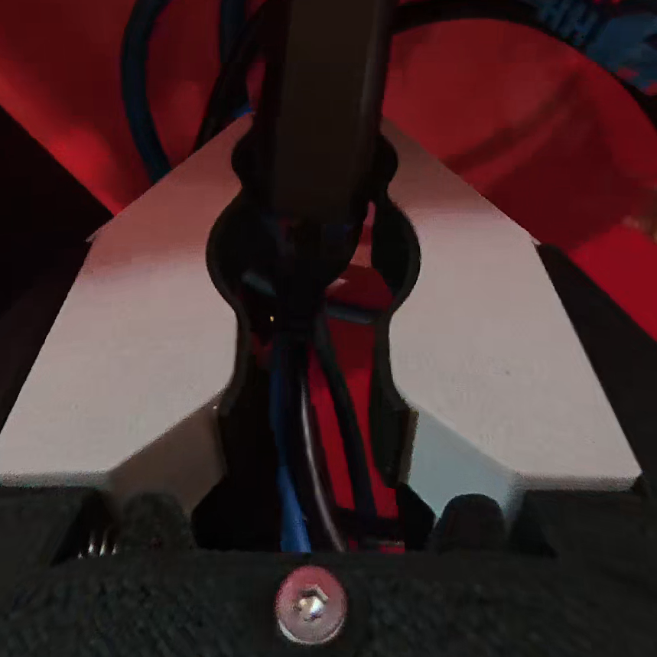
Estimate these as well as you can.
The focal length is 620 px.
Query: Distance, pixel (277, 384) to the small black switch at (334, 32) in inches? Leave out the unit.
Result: 3
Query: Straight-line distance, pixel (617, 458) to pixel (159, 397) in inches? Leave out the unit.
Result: 2
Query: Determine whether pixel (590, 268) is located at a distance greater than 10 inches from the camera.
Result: no
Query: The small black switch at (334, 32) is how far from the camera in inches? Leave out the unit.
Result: 4
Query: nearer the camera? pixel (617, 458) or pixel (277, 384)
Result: pixel (617, 458)
